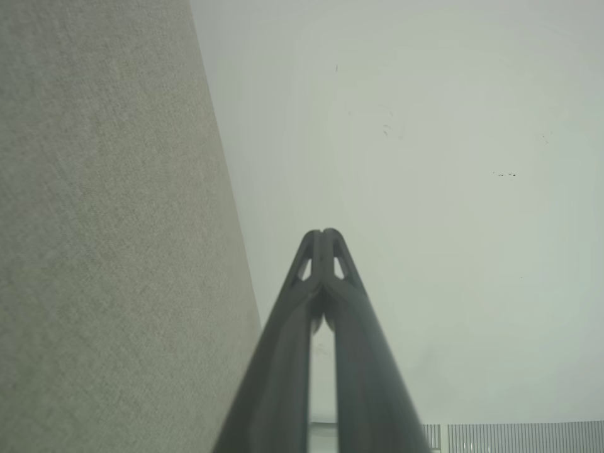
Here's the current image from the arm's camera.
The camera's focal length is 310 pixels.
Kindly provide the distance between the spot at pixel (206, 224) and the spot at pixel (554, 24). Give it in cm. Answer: Roughly 61.2 centimetres.
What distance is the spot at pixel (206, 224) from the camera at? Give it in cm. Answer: Roughly 34.3 centimetres.
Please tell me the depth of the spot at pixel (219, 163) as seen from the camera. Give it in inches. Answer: Roughly 15.6 inches.
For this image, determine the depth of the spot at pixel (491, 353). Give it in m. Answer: Roughly 0.830 metres.
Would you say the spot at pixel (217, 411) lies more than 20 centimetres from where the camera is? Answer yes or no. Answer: Yes.
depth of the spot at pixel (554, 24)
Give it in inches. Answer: Roughly 17.1 inches.
